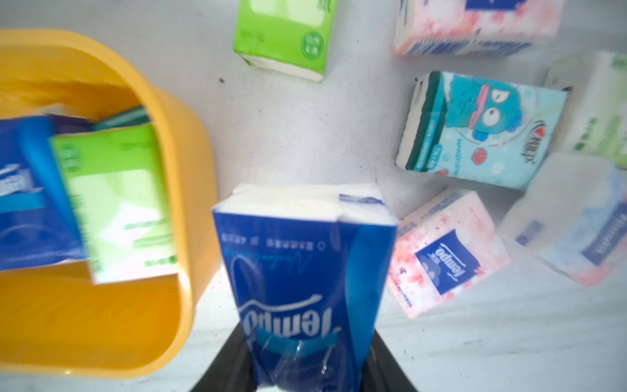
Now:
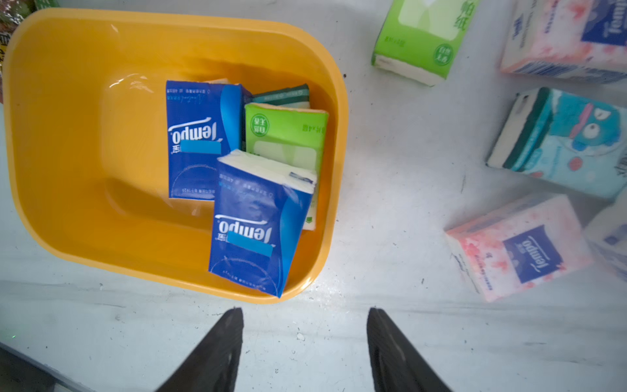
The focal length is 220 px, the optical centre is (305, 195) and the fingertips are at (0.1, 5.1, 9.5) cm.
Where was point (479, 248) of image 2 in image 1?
[391, 264]
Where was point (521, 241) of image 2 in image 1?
[434, 250]
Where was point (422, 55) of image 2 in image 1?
[288, 48]
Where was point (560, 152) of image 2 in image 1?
[462, 145]
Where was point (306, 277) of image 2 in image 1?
[171, 344]
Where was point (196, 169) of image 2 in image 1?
[15, 232]
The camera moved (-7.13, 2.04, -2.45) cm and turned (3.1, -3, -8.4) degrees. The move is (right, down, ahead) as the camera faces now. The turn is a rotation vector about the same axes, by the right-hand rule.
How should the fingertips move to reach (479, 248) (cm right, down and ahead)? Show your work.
Same point in image 1: (391, 264)
Lens distortion: small
With the camera's turn undone = (391, 264) rotated by (-3.1, 3, 8.4) degrees = (394, 292)
Disparity in x = 394 - 479 = -85 px
Pixels from centre = 394 - 305 = 89 px
Depth = (focal length * move right - pixels from centre * move ahead) / disparity = (220 * (-7.13) - 89 * (-2.45)) / (-85) = (-1568.6 - (-218.05)) / (-85) = -1350.55 / (-85) = 15.9 cm
Right of the camera ~ 12.6 cm
Down from the camera ~ 3.5 cm
Offset = (right, down, depth) - fingertips = (12.6, 3.5, 15.9) - (0.1, 5.1, 9.5) = (12.5, -1.6, 6.4) cm
Would closing now pinch that exact spot? no
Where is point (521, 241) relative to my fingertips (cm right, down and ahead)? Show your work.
Same point in image 1: (434, 250)
Lens distortion: small
With the camera's turn undone = (434, 250) rotated by (-3.1, 3, 8.4) degrees = (442, 285)
Disparity in x = 442 - 521 = -79 px
Pixels from centre = 442 - 305 = 137 px
Depth = (focal length * move right - pixels from centre * move ahead) / disparity = (220 * (-7.13) - 137 * (-2.45)) / (-79) = (-1568.6 - (-335.65)) / (-79) = -1232.95 / (-79) = 15.6 cm
Right of the camera ~ 15.3 cm
Down from the camera ~ 3.0 cm
Offset = (right, down, depth) - fingertips = (15.3, 3.0, 15.6) - (0.1, 5.1, 9.5) = (15.2, -2.1, 6.1) cm
Would closing now pinch that exact spot? no
